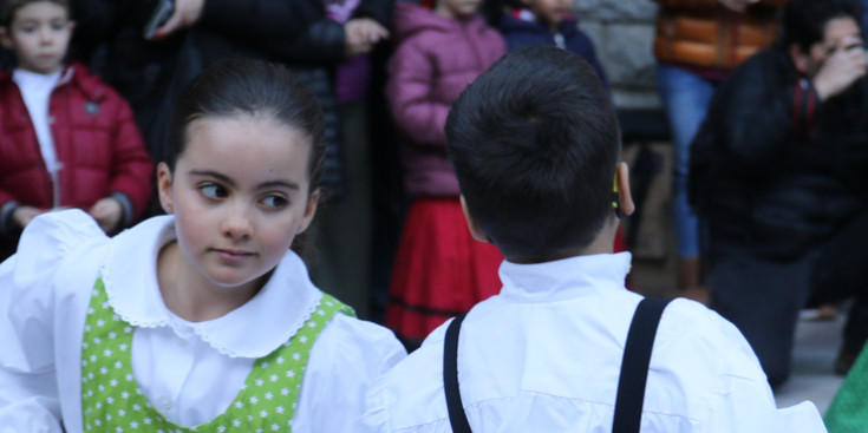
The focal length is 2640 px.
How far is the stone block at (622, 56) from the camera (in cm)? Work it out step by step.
Edges: (626, 23), (626, 87)
Physical span ~ 26.7 cm
Apparent span = 87 - 23 = 64 px
Depth = focal length * physical span / apparent span = 2640 * 26.7 / 64 = 1101.4 cm
